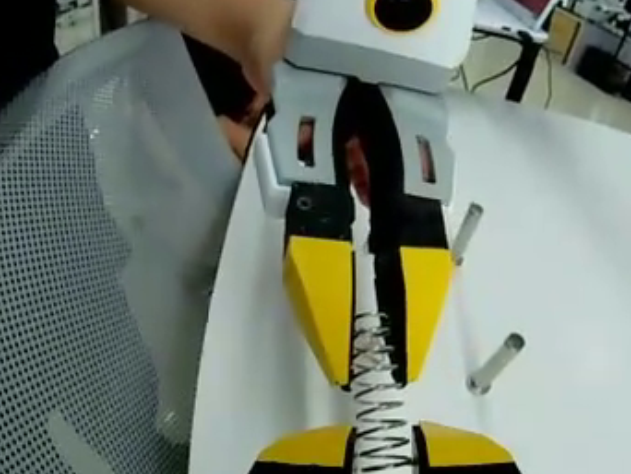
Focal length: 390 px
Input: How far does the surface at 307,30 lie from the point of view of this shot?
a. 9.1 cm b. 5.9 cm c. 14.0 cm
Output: c
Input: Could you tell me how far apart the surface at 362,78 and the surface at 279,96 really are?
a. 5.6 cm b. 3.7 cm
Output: b
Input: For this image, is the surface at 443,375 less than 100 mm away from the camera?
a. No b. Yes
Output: a
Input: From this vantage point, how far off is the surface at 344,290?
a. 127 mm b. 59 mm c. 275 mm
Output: a
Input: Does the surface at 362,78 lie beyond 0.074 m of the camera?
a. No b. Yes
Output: b
